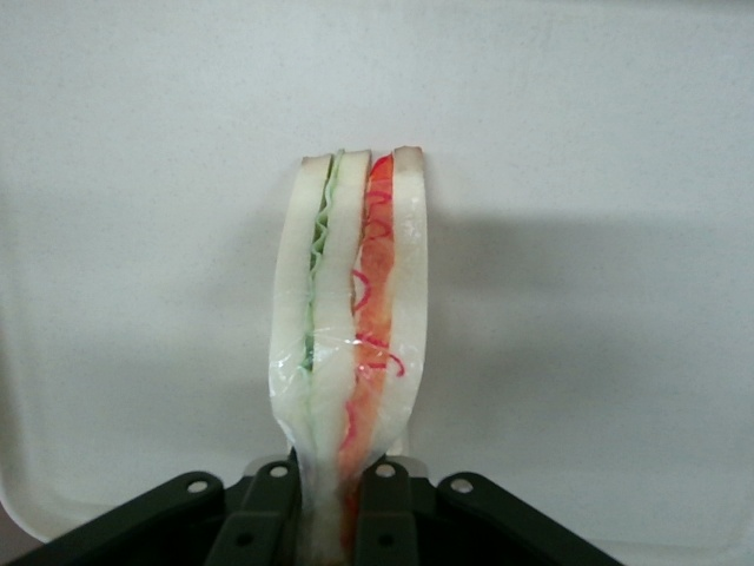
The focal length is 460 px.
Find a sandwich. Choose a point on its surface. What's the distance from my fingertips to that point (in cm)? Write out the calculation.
Where the fingertips would meet: pixel (346, 435), depth ≈ 16.3 cm
Sandwich: pixel (350, 330), depth ≈ 12.8 cm
Forward = object depth - fingertip depth = 12.8 - 16.3 = -3.5 cm
Right of the fingertips ≈ 0.4 cm
Down from the fingertips ≈ -4.1 cm
Straight-line distance = sqrt(forward^2 + right^2 + down^2) = sqrt((-3.5)^2 + 0.4^2 + (-4.1)^2) = 5.4 cm
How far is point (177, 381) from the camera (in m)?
0.211
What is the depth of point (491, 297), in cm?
19.6
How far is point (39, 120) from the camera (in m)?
0.179
